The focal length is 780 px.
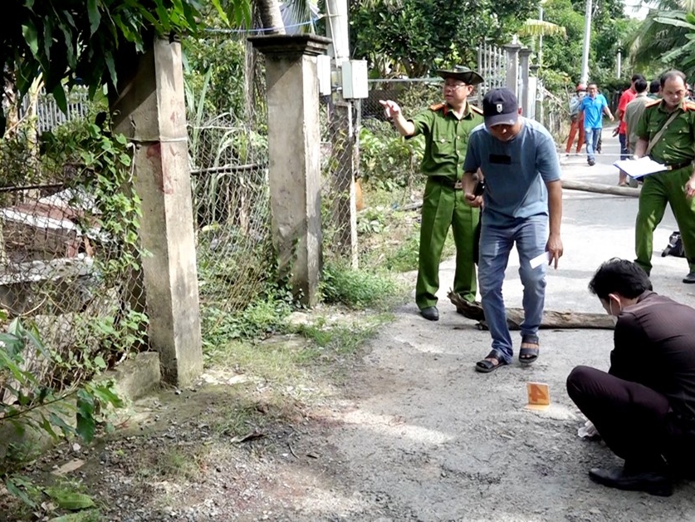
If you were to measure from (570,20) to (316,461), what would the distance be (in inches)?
1903

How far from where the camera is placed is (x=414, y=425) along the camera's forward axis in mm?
4301

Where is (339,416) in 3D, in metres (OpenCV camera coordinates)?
(-0.05, 0.89, 4.45)

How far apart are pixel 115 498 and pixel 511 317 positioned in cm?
342

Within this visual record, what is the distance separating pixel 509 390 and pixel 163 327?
211 centimetres

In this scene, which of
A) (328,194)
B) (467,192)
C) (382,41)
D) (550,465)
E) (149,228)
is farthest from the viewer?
(382,41)

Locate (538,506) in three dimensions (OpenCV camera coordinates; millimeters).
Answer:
(845, 1086, 3440)

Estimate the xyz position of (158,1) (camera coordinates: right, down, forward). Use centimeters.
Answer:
(-79, -108, 327)

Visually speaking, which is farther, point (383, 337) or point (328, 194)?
point (328, 194)

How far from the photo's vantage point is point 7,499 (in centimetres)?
341

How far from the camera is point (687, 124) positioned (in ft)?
21.6

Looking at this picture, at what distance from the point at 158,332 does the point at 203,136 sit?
8.33ft

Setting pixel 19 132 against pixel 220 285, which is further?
pixel 220 285

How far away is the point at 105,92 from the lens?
16.1 feet

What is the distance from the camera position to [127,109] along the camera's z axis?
4400mm

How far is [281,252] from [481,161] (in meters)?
1.87

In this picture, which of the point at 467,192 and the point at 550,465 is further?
the point at 467,192

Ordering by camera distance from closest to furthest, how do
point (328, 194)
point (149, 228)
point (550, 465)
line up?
point (550, 465) < point (149, 228) < point (328, 194)

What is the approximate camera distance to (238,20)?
3.42 m

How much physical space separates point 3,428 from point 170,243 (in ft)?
4.46

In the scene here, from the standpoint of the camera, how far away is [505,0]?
56.4 ft

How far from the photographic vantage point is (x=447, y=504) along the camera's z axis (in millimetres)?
3483

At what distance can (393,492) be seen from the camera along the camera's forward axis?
11.8 feet
